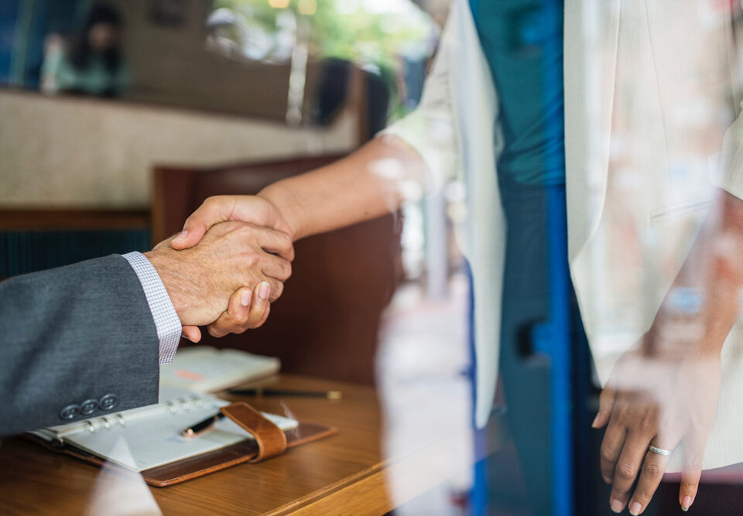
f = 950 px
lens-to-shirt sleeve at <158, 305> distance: 0.76 m
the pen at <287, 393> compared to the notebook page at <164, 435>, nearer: The notebook page
